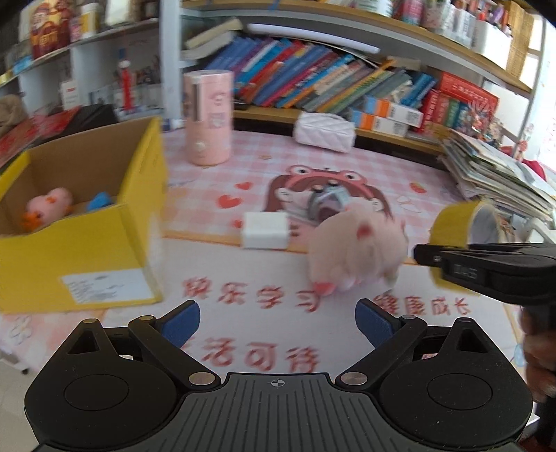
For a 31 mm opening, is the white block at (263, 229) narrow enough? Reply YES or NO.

NO

